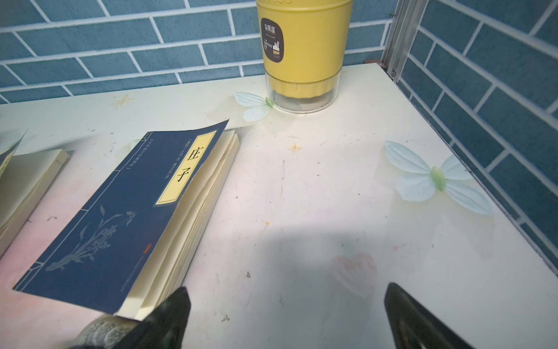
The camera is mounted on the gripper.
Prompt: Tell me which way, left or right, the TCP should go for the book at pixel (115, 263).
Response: left

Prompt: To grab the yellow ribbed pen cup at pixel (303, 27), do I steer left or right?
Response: right

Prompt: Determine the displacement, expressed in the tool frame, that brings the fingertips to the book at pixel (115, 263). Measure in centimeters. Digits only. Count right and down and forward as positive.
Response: [-13.2, 3.9, 4.7]

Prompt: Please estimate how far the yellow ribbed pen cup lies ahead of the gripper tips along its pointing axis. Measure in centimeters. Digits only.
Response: 18.3

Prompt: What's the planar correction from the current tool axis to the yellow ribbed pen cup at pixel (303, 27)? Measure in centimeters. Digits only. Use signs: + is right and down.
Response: [2.3, -12.7]

